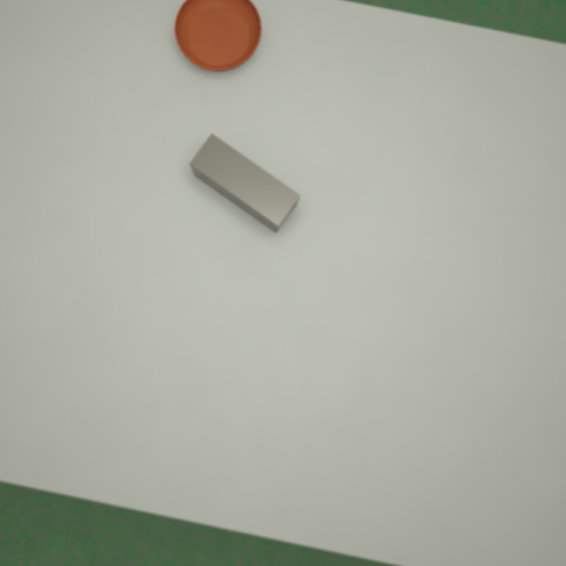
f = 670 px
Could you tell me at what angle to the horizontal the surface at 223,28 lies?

0°

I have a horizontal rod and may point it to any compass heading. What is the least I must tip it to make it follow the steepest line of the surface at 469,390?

0°

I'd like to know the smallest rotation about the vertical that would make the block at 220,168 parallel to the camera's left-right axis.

35°

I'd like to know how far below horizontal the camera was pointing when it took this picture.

85°

